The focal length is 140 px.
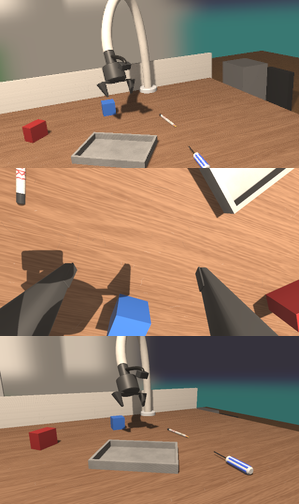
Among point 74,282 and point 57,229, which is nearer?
point 57,229

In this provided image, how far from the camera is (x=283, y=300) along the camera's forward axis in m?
0.260

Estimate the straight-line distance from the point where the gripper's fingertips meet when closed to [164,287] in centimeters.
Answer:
15.5

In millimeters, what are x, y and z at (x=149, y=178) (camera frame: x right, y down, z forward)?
(0, -103, 201)

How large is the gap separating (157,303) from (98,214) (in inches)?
7.22

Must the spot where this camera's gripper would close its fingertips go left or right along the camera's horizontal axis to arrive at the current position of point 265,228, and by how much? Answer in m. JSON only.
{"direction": "right", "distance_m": 0.205}

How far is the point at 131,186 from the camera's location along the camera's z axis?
7.94 inches

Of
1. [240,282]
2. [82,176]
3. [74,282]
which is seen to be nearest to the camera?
[82,176]

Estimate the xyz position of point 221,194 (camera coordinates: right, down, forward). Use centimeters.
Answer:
(9.9, -8.0, 19.8)

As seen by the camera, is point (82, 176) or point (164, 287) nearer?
point (82, 176)

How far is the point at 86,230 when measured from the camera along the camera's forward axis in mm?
213

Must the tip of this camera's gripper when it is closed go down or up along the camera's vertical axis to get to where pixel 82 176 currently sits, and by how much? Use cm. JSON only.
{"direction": "up", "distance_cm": 11.4}

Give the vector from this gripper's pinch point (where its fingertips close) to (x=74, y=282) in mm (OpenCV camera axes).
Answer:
(-112, 37, 121)

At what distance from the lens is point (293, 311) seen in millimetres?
236

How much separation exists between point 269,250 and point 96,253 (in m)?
0.297

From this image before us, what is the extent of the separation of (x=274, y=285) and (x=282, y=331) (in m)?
0.131

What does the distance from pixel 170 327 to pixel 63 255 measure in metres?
0.234

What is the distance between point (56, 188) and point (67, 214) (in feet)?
0.114

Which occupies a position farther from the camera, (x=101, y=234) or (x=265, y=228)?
(x=265, y=228)

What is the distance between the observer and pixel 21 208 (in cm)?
19.5

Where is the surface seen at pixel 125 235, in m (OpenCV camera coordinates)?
(-0.036, -0.026, 0.221)

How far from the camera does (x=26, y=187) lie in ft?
0.619

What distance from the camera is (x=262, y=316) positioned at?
0.987 feet

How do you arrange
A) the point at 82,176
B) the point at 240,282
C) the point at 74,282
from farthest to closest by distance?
the point at 240,282 > the point at 74,282 > the point at 82,176

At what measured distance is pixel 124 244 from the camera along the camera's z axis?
22.5 cm

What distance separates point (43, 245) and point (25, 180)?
0.284ft

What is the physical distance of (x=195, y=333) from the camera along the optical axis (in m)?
0.295
